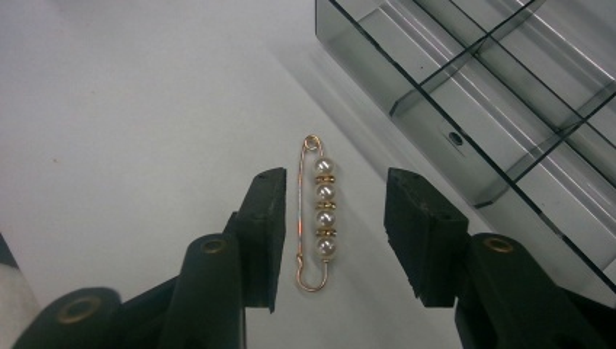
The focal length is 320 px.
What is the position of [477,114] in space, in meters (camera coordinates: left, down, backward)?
(-0.091, -0.033, -0.167)

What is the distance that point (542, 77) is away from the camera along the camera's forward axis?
172 mm

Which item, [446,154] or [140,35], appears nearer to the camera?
[446,154]

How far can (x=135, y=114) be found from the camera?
0.17 meters

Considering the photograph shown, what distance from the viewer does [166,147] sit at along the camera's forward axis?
0.550ft

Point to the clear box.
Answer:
(509, 93)

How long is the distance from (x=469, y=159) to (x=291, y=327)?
0.348ft

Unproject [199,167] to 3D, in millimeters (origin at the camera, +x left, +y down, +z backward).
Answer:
(56, -4, -164)

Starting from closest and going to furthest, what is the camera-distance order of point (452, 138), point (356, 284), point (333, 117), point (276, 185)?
point (276, 185)
point (452, 138)
point (356, 284)
point (333, 117)

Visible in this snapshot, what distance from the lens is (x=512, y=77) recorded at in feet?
0.56

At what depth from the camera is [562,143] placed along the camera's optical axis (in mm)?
159

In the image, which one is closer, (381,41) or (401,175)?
(401,175)

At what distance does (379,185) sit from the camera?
0.16 metres

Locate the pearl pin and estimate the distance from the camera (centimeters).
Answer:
(317, 213), 15.1 centimeters

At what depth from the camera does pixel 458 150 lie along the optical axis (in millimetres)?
128

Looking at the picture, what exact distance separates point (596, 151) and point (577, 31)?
0.07 metres

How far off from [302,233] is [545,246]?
9.9cm

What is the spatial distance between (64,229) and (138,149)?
0.05m

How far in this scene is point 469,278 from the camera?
0.07 m
